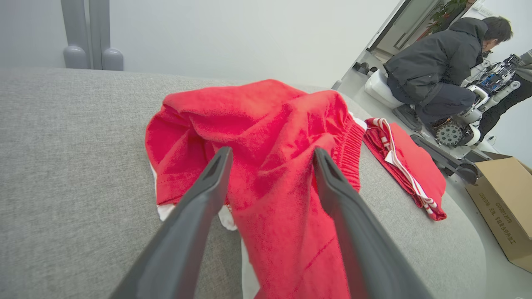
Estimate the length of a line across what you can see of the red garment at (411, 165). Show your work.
Real size ≈ 18.6 cm
Edge pixels: (370, 118), (441, 200)
Size in the image = √((441 − 370)² + (200 − 118)²) = 108 px
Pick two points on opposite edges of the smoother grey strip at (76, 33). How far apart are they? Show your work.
Real size ≈ 3.7 cm
Edge pixels: (66, 34), (86, 33)
Size in the image = √((86 − 66)² + (34 − 33)²) = 20 px
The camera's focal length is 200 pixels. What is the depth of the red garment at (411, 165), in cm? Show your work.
Depth = focal length × real size ÷ size in the image = 200 × 18.6 ÷ 108 = 34.4 cm
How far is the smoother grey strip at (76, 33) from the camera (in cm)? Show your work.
Depth = focal length × real size ÷ size in the image = 200 × 3.7 ÷ 20 = 37.0 cm
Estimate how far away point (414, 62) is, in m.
1.484
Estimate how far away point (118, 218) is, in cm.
12.9
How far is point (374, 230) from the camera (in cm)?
6.2
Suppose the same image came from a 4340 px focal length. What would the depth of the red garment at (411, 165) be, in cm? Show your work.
Depth = focal length × real size ÷ size in the image = 4340 × 18.6 ÷ 108 = 747.4 cm
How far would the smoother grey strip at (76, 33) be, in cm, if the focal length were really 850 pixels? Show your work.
Depth = focal length × real size ÷ size in the image = 850 × 3.7 ÷ 20 = 157.2 cm
